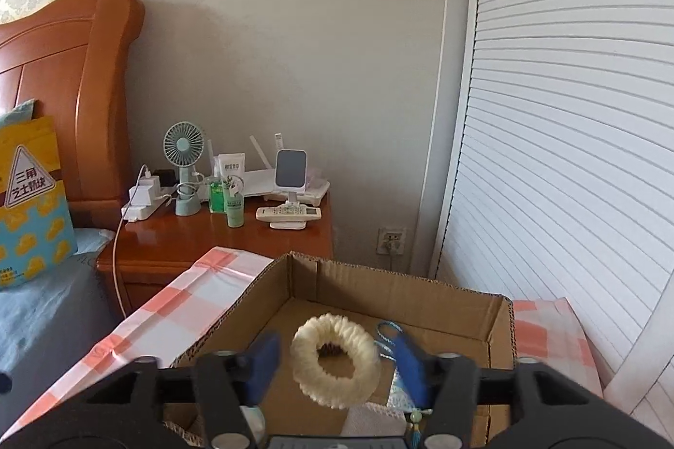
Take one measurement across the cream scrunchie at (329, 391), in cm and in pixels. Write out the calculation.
True size ~ 3.3 cm
Opposite edges: (292, 366), (378, 356)
Apparent size = sqrt((378 - 292)**2 + (366 - 356)**2) = 87 px
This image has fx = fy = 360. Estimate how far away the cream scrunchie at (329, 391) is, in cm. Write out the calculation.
Depth = focal length * true size / apparent size = 360 * 3.3 / 87 = 13.7 cm
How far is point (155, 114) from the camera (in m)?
0.849
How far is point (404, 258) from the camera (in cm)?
112.5
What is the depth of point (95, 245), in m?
0.683
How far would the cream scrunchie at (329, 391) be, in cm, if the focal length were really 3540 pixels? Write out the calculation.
Depth = focal length * true size / apparent size = 3540 * 3.3 / 87 = 134.3 cm
